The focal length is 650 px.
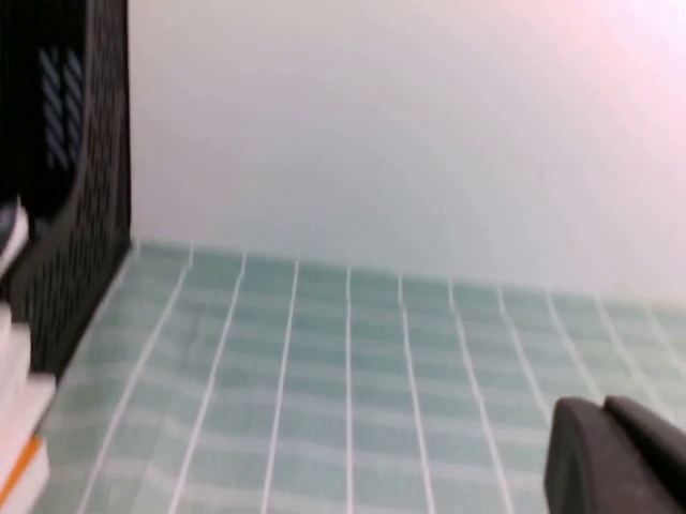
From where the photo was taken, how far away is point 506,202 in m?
0.548

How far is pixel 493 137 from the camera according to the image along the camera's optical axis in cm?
52.0

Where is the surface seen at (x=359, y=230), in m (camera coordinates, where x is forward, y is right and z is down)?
(0.559, 0.022, -0.029)

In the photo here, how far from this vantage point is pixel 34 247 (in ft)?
1.034

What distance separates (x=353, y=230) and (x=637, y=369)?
249 mm

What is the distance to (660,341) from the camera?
0.544m

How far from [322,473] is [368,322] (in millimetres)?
159

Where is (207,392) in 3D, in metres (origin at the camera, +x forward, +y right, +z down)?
(0.408, -0.080, 0.081)

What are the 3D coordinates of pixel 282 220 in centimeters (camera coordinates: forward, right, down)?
(55.4, -4.5, -3.8)

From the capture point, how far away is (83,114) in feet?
1.287

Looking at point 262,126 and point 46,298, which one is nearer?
point 46,298

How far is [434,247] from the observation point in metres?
0.567

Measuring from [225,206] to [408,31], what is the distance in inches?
7.98

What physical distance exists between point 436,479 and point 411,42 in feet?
1.016

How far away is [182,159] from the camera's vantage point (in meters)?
0.528

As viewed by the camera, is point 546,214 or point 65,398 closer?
point 65,398

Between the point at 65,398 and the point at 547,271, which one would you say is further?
the point at 547,271

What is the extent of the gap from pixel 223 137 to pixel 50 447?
27.0 cm

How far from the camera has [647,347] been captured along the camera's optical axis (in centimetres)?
53.2

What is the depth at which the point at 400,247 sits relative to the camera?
56.7cm
